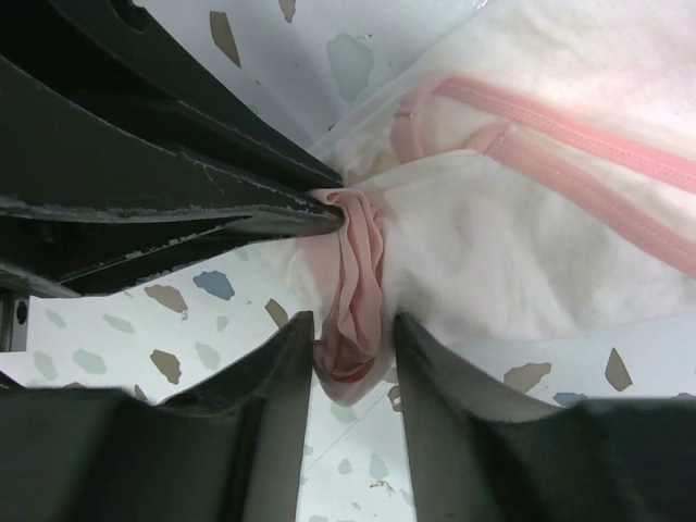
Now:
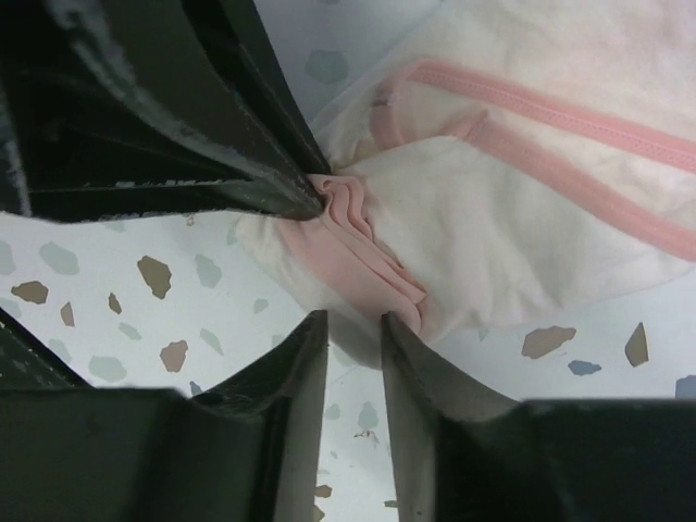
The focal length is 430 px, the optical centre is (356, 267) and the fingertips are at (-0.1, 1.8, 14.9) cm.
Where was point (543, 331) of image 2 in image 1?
[518, 369]
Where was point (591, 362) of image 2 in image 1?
[575, 392]
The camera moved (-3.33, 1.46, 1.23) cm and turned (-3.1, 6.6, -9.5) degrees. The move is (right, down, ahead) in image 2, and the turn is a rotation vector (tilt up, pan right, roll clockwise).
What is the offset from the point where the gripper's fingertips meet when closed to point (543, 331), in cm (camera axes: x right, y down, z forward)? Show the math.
Same point in image 1: (518, 369)
Lens distortion: small
Without the rotation = (518, 369) rotated by (3.1, -6.6, 9.5) degrees = (446, 362)
Shift in x = 446 - 543 = -97 px
Pixels from centre = 446 - 356 = 90 px
Depth = (focal length · move right - pixels from centre · move ahead) / shift = (430 · (-3.33) - 90 · 1.23) / (-97) = (-1431.9 - 110.7) / (-97) = -1542.6 / (-97) = 15.9 cm
Right of the camera = (x - centre x) · depth / focal length = (543 - 356) · 15.9 / 430 = 6.9 cm
Down from the camera = (y - centre y) · depth / focal length = (331 - 267) · 15.9 / 430 = 2.4 cm
Offset = (right, down, depth) - fingertips = (6.9, 2.4, 15.9) - (-0.1, 1.8, 14.9) = (7.0, 0.6, 1.0) cm
Between the fingers? no
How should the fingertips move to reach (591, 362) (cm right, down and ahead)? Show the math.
Same point in image 1: (575, 392)
Lens distortion: small
Without the rotation = (575, 392) rotated by (3.1, -6.6, 9.5) degrees = (493, 390)
Shift in x = 493 - 591 = -98 px
Pixels from centre = 493 - 356 = 137 px
Depth = (focal length · move right - pixels from centre · move ahead) / shift = (430 · (-3.33) - 137 · 1.23) / (-98) = (-1431.9 - 168.51) / (-98) = -1600.41 / (-98) = 16.3 cm
Right of the camera = (x - centre x) · depth / focal length = (591 - 356) · 16.3 / 430 = 8.9 cm
Down from the camera = (y - centre y) · depth / focal length = (362 - 267) · 16.3 / 430 = 3.6 cm
Offset = (right, down, depth) - fingertips = (8.9, 3.6, 16.3) - (-0.1, 1.8, 14.9) = (9.0, 1.8, 1.4) cm
Between the fingers? no
